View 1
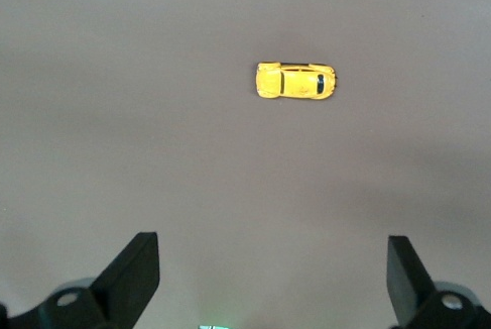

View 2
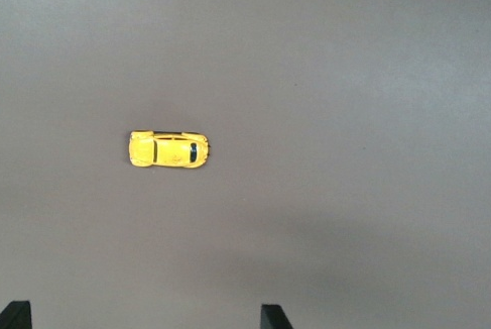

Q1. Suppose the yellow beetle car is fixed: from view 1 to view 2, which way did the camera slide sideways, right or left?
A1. right

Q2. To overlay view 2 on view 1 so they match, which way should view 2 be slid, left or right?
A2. right

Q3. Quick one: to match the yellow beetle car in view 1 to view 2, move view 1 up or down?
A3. down

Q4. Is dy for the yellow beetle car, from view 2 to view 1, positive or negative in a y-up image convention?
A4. positive

